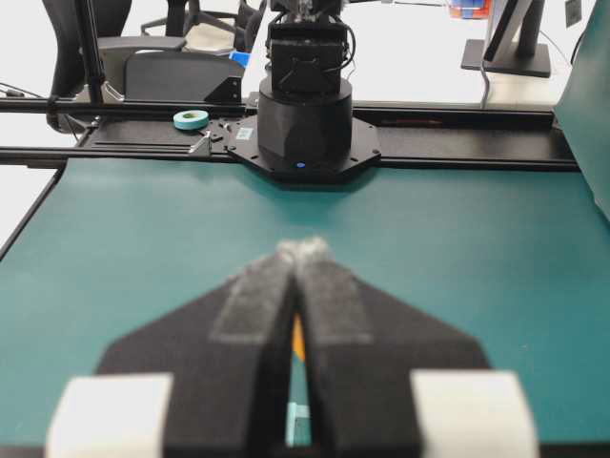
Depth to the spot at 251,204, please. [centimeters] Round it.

Approx. 71 cm

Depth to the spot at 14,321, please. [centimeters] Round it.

Approx. 54 cm

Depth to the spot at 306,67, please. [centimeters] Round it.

Approx. 64 cm

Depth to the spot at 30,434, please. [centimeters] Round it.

Approx. 44 cm

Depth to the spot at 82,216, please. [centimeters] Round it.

Approx. 68 cm

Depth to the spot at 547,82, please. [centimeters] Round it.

Approx. 101 cm

